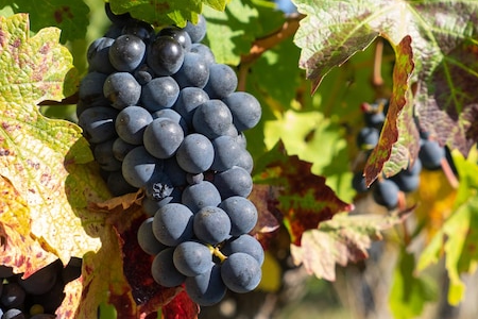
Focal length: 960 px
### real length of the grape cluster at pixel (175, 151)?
Around 4.5 inches long.

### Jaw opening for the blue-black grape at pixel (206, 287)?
Probably around 0.5 inches.

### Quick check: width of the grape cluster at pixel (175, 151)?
roughly 2.5 inches

